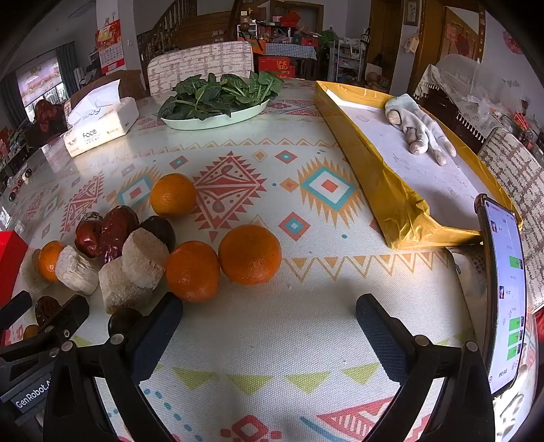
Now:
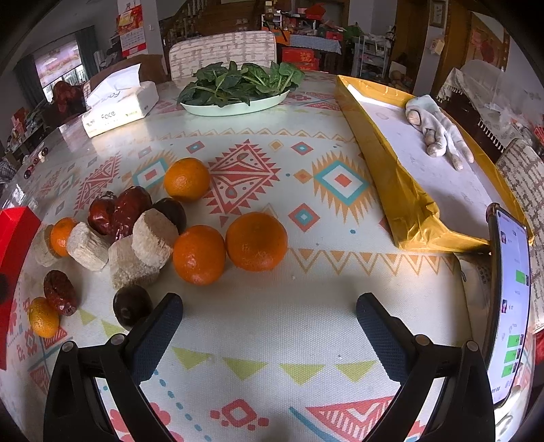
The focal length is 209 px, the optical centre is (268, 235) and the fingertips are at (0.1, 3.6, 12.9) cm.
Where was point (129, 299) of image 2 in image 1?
[124, 323]
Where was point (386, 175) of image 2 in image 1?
[373, 177]
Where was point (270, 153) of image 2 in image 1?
[255, 163]
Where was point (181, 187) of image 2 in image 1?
[168, 204]
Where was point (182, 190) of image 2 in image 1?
[169, 207]
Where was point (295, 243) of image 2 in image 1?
[288, 253]
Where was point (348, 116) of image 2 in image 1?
[329, 121]
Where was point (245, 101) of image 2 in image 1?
[226, 112]
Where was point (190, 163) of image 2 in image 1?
[175, 178]
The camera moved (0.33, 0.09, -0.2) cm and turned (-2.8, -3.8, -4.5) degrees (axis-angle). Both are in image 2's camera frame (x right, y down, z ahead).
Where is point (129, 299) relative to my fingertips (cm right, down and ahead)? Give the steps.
Same point in image 1: (124, 323)
Lens distortion: too large to triangulate
Depth by eye ≈ 9.0 cm
Right of the camera ≈ -7.5 cm
Down from the camera ≈ 3.5 cm
Offset = (right, down, depth) − fingertips = (-7.5, 3.5, 9.0) − (0.1, 3.6, 12.9) = (-7.6, -0.1, -3.9) cm
Would closing now pinch that exact spot? no
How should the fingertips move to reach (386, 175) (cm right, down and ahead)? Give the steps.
Same point in image 1: (373, 177)
Lens distortion: too large to triangulate
Depth by eye ≈ 13.8 cm
Right of the camera ≈ 9.0 cm
Down from the camera ≈ -4.6 cm
Offset = (right, down, depth) − fingertips = (9.0, -4.6, 13.8) − (0.1, 3.6, 12.9) = (8.9, -8.2, 0.9) cm
Would closing now pinch that exact spot? no
